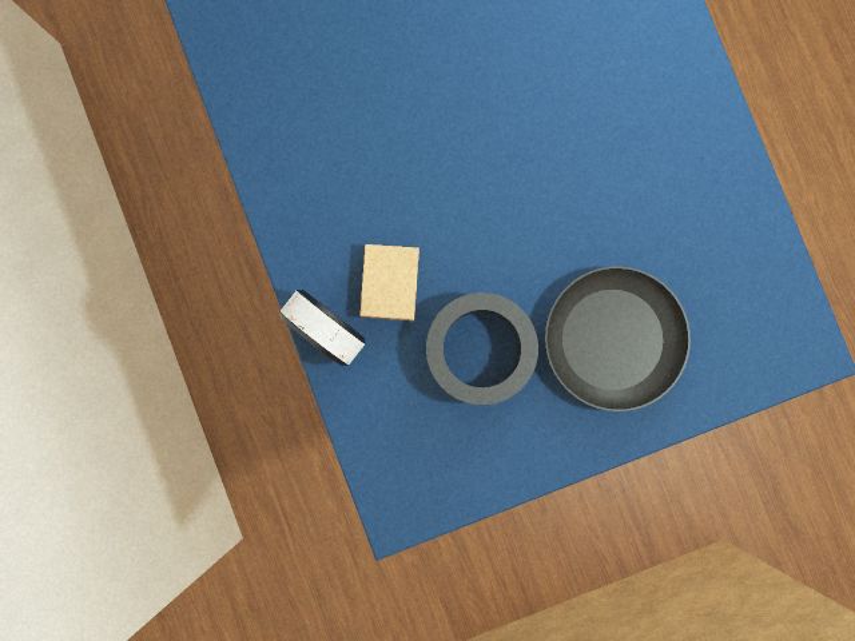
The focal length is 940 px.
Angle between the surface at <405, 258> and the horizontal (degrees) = 0°
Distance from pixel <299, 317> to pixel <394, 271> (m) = 0.11 m
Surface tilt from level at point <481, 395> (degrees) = 0°
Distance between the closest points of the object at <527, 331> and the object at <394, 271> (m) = 0.02 m
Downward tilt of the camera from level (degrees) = 87°
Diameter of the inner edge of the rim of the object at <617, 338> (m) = 0.14 m
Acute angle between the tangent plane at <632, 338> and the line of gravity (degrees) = 90°
